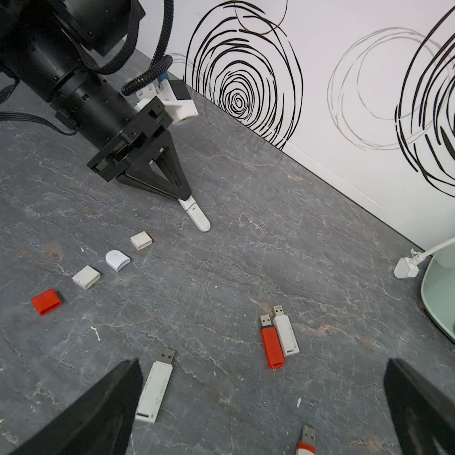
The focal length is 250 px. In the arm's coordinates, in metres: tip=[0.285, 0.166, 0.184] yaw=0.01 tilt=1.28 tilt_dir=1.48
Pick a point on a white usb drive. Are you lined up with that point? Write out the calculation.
White usb drive: pixel (196, 216)
Going straight down, the gripper lands at: (198, 444)
Error right in the picture ≈ -0.049 m
Error up in the picture ≈ 0.222 m
Picture right, in the arm's axes = (cos(yaw), sin(yaw)) = (cos(0.01), sin(0.01)) = (1.000, 0.010)
Picture up, in the arm's axes = (-sin(yaw), cos(yaw)) = (-0.010, 1.000)
Move = error right · picture right + error up · picture up = -0.049 · (1.000, 0.010) + 0.222 · (-0.010, 1.000) = (-0.051, 0.222) m
New position = tip + move = (0.285, 0.166) + (-0.051, 0.222) = (0.234, 0.388) m
Length of the move = √((-0.051)² + 0.222²) = 0.228 m
Lined up (within 0.02 m)? 0.228 ≥ 0.02, so no
